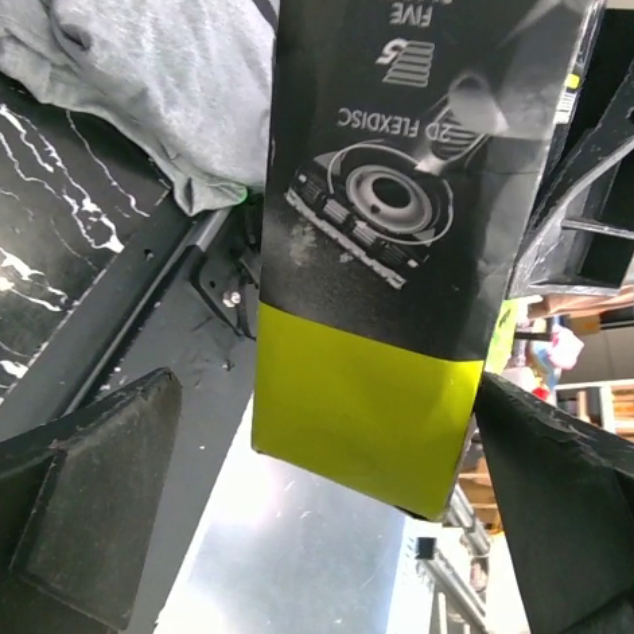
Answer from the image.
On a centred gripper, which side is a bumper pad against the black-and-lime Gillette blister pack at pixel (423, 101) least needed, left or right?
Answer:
Left
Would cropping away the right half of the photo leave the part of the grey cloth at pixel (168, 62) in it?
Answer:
Yes
